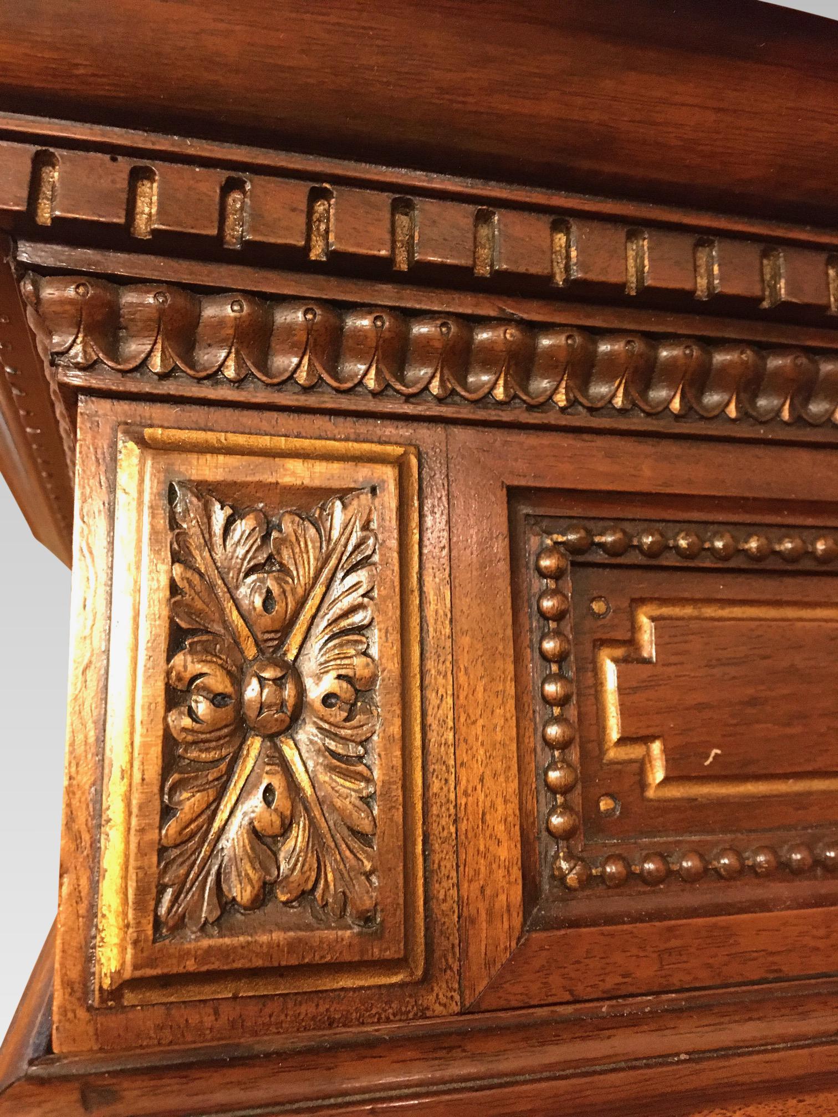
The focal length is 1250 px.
From where the picture was taken, the rectangular carved panel at x=260, y=717 is about 28 centimetres away.
The distance from the camera to the spot at x=539, y=351 comes out to 32 centimetres.
The spot at x=127, y=511 has a depth from the camera of 28 centimetres.
The distance from the camera to the spot at x=312, y=841 comes out to 28 centimetres.
The straight-line distance between the rectangular carved panel at x=260, y=717 and the spot at x=312, y=841 is 3 centimetres.
The distance from the camera to the spot at x=353, y=535 comes out to 30 centimetres.
